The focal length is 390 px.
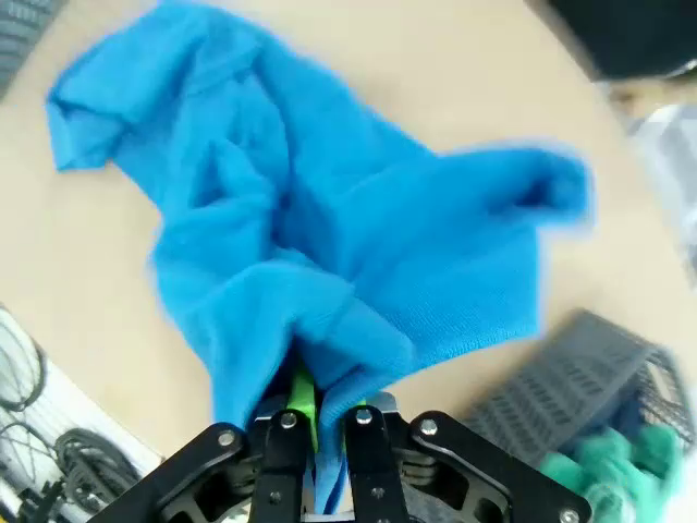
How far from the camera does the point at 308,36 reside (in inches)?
10.98

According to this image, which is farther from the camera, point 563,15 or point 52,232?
point 563,15

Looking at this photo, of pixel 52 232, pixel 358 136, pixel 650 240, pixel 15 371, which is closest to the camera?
pixel 358 136

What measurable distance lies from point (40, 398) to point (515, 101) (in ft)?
2.69

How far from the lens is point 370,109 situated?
0.30 m

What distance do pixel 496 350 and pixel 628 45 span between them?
0.39 metres

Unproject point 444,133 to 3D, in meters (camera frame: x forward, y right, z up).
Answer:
(0.307, 0.079, 0.115)

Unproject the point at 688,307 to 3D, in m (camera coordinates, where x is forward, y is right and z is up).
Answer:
(0.373, 0.438, -0.045)

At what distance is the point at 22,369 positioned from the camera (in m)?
0.51

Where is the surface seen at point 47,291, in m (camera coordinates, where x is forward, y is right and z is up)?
(0.336, -0.321, -0.020)

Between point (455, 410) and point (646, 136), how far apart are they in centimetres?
133.2

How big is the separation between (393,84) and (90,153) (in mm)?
263

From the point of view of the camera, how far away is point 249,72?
0.26 meters

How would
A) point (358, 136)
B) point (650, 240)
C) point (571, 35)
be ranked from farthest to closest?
point (571, 35) → point (650, 240) → point (358, 136)

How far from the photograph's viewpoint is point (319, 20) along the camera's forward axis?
27.5 cm

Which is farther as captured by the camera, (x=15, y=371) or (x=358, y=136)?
(x=15, y=371)

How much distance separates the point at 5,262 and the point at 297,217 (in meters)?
0.36

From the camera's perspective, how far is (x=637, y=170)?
319mm

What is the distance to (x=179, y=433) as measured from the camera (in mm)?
388

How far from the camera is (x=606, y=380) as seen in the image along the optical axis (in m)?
0.27

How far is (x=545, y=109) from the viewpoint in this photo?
0.987ft

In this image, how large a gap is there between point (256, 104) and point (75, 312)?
0.28m
